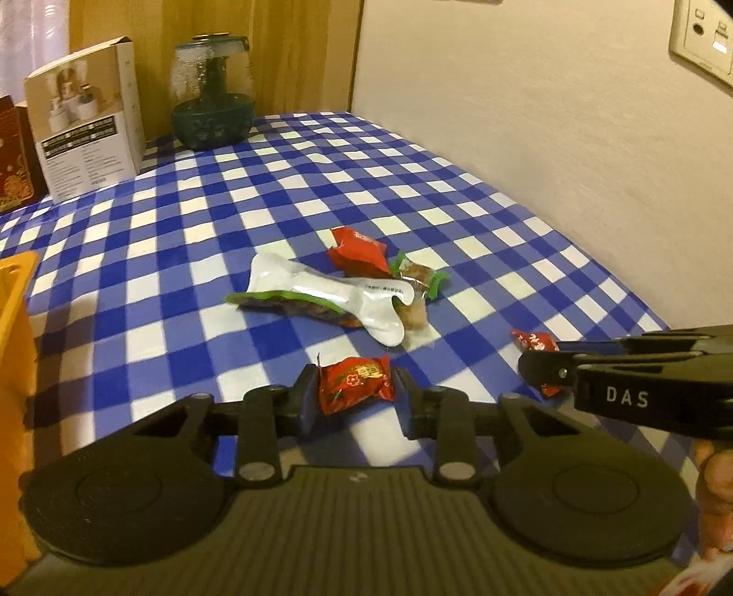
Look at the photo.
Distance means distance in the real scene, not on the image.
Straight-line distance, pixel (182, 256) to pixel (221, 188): 0.12 m.
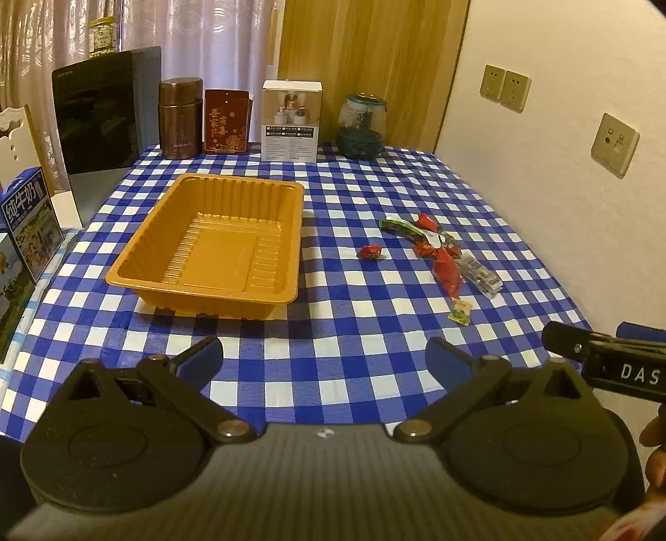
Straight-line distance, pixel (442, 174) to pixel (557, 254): 0.40 m.
